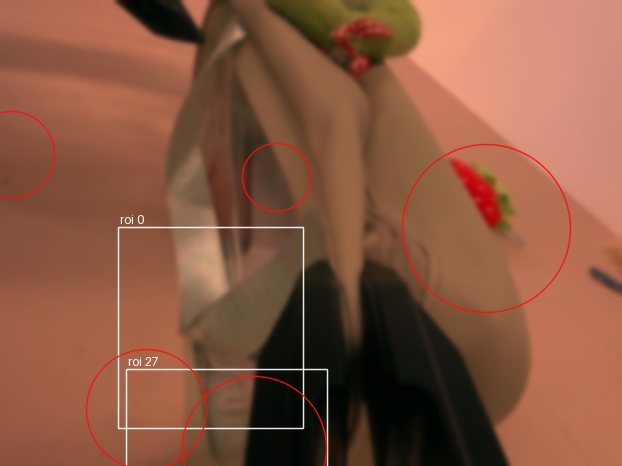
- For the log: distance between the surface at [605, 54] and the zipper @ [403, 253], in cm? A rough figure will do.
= 62
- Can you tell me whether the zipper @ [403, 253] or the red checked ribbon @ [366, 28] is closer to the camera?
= zipper
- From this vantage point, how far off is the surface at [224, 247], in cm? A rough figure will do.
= 16
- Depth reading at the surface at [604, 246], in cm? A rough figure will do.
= 47
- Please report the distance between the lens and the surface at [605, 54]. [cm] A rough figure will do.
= 52
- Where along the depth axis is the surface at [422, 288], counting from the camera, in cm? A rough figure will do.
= 9
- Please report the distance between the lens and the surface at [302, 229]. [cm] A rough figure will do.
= 11
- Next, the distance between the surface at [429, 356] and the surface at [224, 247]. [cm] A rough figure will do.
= 12
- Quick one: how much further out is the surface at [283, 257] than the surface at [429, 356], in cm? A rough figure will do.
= 5
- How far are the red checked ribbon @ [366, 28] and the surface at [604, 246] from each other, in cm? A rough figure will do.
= 48
